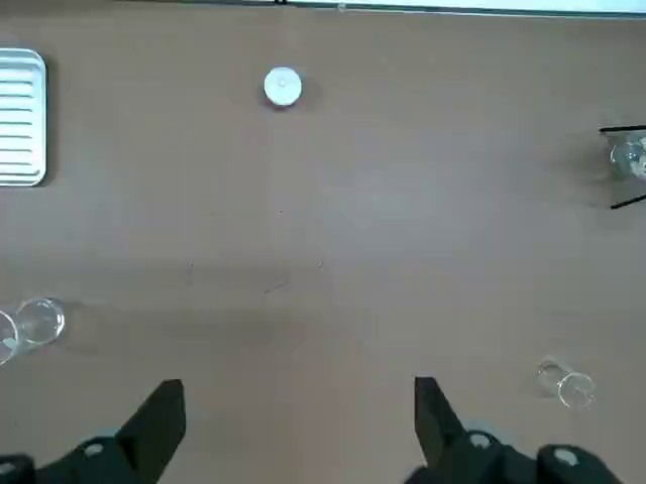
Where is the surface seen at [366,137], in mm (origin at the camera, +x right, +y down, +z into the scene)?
(63, -157, 578)

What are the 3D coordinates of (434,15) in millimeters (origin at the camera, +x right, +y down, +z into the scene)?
(163, -337, 573)

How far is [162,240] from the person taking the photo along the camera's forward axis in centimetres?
58.3

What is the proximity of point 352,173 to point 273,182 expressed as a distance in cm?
11.9

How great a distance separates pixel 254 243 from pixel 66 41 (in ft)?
1.337

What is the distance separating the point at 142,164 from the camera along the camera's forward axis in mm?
579

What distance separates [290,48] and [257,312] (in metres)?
0.394

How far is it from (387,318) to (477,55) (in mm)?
413

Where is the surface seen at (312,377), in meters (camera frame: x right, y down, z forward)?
(-0.018, 0.203, 0.590)

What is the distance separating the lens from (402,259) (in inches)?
23.00

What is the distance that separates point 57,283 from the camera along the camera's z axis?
585 mm

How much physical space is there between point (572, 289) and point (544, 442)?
9.36 inches

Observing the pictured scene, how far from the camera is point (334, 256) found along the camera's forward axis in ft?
1.916

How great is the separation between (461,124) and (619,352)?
0.421 metres

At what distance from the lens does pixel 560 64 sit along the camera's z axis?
1.886ft

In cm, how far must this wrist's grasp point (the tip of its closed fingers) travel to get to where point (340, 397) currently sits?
47.2

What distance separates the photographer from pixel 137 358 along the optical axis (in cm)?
58.9

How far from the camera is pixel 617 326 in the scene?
1.928 feet

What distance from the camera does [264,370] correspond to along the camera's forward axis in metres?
0.590

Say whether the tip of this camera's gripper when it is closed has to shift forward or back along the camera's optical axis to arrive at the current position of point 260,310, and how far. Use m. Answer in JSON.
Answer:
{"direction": "forward", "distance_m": 0.431}

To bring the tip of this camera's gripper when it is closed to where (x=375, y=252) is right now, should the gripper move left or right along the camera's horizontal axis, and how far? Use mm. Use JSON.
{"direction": "right", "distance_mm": 85}

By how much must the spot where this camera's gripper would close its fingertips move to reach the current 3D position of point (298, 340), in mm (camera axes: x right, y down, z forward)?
(-31, 91, 433)
